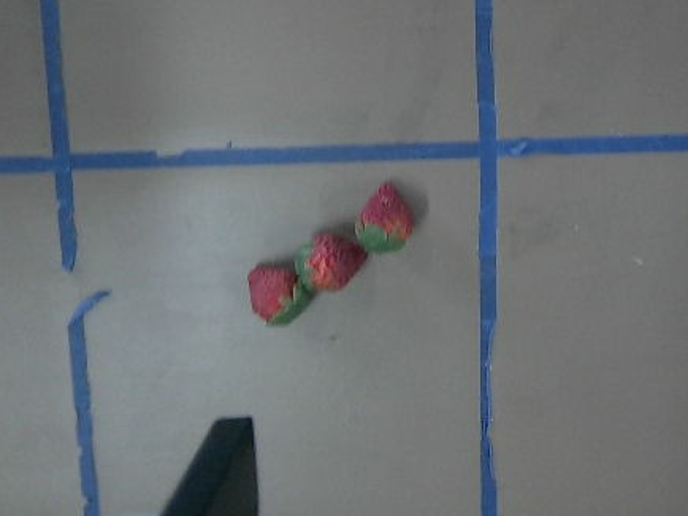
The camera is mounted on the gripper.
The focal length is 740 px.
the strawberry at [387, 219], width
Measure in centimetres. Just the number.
3.4
